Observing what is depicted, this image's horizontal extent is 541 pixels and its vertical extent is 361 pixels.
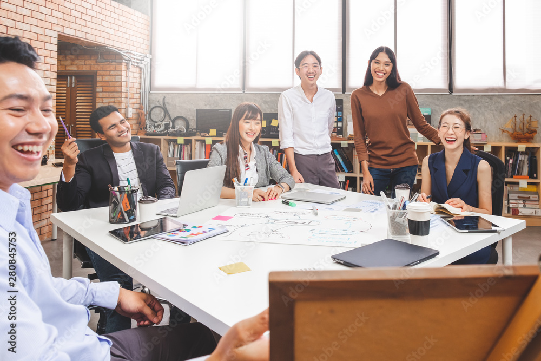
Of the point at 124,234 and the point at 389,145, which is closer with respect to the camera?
the point at 124,234

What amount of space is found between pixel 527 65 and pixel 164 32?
5053 millimetres

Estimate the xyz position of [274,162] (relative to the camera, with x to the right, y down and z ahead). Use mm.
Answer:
(29, -130, 2645)

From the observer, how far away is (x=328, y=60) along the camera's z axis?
529 cm

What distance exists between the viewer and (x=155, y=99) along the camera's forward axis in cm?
577

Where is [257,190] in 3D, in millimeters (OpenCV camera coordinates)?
(-77, 59, 2164)

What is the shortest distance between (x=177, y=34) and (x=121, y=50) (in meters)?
0.94

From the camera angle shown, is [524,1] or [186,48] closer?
[524,1]

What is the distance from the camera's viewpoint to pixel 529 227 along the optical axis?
14.5ft

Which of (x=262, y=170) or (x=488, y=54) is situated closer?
(x=262, y=170)

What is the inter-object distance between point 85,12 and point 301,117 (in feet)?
10.6

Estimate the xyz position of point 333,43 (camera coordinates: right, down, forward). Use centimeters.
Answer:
(89, -192, 527)

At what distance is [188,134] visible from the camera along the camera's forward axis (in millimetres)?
5234

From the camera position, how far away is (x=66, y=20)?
13.7 feet

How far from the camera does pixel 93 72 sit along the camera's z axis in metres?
5.31

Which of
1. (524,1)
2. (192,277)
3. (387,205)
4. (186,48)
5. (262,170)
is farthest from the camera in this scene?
(186,48)

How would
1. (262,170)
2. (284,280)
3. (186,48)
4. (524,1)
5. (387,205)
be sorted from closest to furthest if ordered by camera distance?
(284,280) → (387,205) → (262,170) → (524,1) → (186,48)

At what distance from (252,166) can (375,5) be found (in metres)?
3.77

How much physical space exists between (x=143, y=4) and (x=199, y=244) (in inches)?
218

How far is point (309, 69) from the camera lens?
2934 mm

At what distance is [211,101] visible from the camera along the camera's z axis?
18.5 ft

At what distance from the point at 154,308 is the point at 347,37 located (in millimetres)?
4903

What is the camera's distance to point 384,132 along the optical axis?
104 inches
